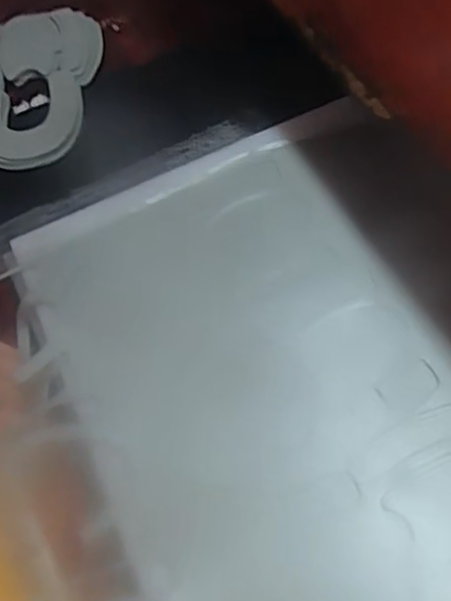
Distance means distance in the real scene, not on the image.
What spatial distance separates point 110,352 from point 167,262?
79 mm

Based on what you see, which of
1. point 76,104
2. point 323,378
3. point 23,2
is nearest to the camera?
point 323,378

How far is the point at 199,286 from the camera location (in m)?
0.439

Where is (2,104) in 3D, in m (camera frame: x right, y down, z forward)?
(-0.200, -0.175, 0.572)

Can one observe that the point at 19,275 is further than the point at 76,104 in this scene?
No

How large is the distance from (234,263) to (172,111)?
0.236 m

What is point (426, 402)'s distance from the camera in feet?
1.223

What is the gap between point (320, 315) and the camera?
41.2 centimetres

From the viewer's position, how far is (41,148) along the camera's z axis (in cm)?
53.1

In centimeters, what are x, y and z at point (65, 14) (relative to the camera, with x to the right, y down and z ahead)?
(-15.1, -26.9, 61.0)

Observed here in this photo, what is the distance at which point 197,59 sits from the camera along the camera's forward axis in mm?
613

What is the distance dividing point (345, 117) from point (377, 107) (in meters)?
0.066

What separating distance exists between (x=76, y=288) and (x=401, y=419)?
23.9cm

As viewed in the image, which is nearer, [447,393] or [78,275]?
[447,393]

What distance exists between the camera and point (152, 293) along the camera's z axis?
0.438m

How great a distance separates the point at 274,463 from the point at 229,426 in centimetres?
3.9

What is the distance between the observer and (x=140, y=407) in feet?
1.295

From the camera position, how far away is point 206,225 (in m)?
0.455

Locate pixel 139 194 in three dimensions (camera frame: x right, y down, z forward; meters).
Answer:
(-0.064, -0.078, 0.465)

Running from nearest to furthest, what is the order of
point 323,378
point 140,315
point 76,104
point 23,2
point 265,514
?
point 265,514 → point 323,378 → point 140,315 → point 76,104 → point 23,2

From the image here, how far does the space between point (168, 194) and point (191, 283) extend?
71mm

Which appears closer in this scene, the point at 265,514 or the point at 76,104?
the point at 265,514

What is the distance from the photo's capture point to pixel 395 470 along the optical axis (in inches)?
13.99
